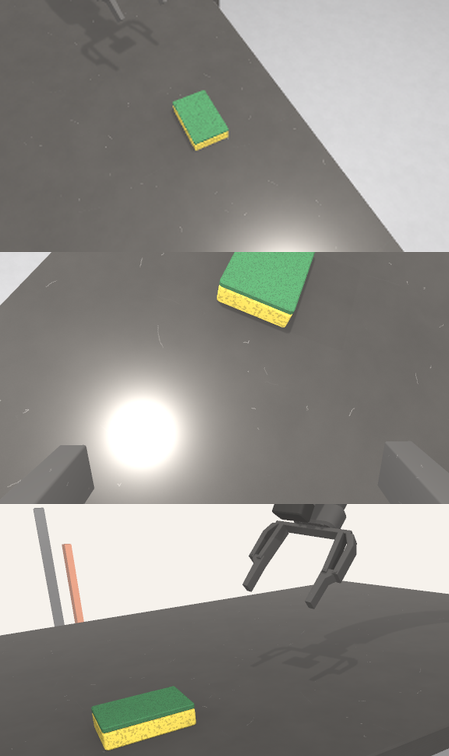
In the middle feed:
depth from camera for the sponge at (267, 277)
[cm] Just the number. 25.4
depth from camera for point (118, 502)
[cm] Just the number. 19.4
depth from camera for point (381, 402)
[cm] Just the number. 25.1
depth from camera for point (14, 469)
[cm] Just the number. 19.4
depth from camera for point (210, 343)
[cm] Just the number. 25.0
depth from camera for point (30, 441)
[cm] Just the number. 20.2
Is point (77, 267) out past 20 cm from the camera? Yes or no? Yes
Point (423, 252) — depth? [cm] Just the number. 33.7
